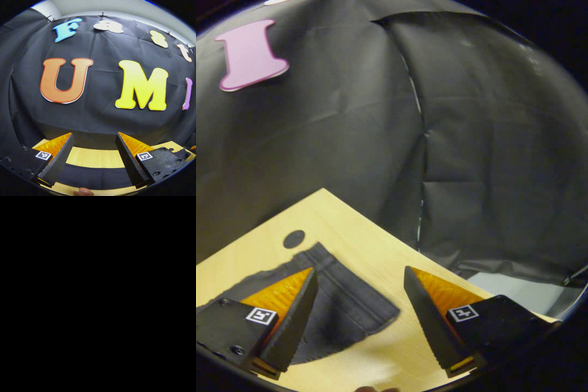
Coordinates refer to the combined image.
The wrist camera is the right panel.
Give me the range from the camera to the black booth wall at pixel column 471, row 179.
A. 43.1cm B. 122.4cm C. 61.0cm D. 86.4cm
C.
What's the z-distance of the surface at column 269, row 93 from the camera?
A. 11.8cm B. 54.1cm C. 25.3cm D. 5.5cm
C.
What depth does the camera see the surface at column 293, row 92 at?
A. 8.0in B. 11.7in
B.
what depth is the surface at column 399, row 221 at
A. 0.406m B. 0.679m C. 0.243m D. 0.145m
B.
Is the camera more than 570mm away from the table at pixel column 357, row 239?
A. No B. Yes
A.
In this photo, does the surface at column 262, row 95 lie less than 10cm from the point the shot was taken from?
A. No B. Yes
A.
